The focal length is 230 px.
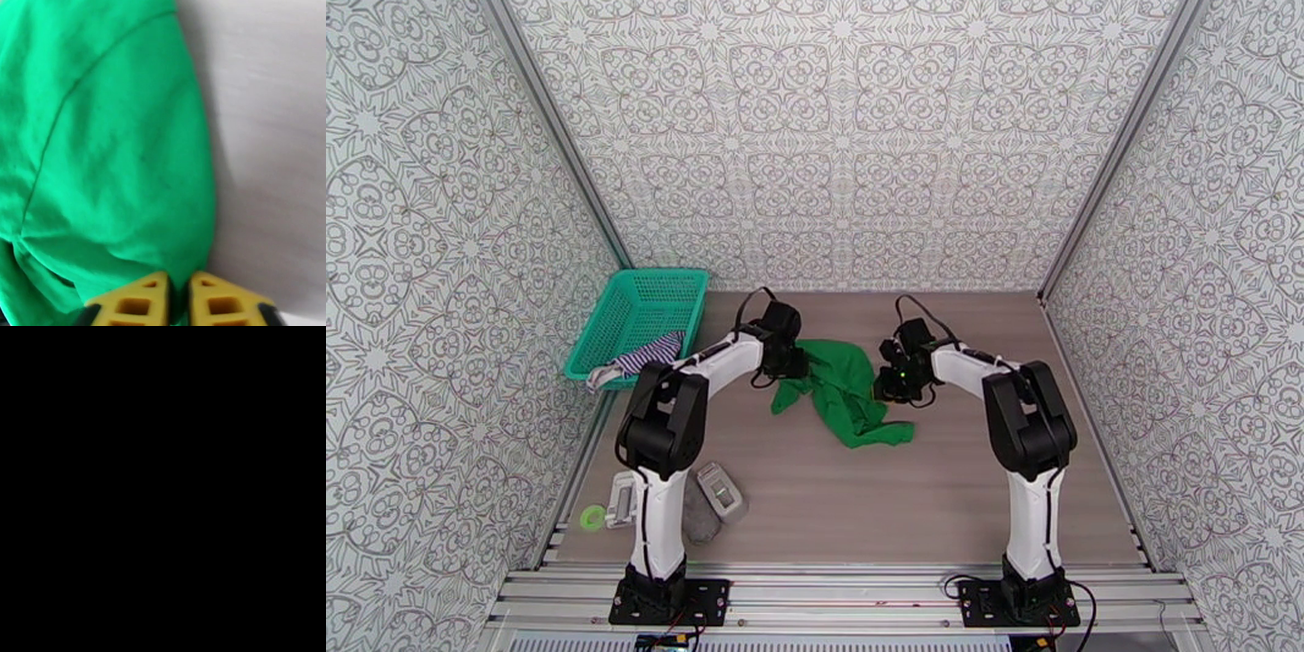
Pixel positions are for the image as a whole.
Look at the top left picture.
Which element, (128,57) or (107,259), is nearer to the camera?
(128,57)

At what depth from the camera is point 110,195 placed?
0.092 meters

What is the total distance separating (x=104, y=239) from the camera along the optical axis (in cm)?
10.0

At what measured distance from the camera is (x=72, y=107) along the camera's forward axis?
0.299 ft

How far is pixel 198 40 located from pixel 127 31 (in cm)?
2.7

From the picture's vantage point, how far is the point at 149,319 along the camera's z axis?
0.182 ft

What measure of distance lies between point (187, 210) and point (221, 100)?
0.129ft

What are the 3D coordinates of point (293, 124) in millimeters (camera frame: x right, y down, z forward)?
(38, -12, 60)

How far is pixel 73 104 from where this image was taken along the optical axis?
9.1 cm

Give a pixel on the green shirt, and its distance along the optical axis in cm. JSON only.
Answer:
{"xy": [91, 148], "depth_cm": 9.1}

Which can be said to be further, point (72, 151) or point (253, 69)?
point (72, 151)

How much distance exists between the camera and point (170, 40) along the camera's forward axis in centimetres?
7.3

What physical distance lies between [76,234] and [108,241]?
22 mm

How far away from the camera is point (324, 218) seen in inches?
2.33

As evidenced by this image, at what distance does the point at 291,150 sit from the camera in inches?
2.44

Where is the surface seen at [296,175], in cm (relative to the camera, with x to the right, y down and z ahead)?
(4.1, 0.4, 6.2)

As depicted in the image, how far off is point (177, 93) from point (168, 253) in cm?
6.0
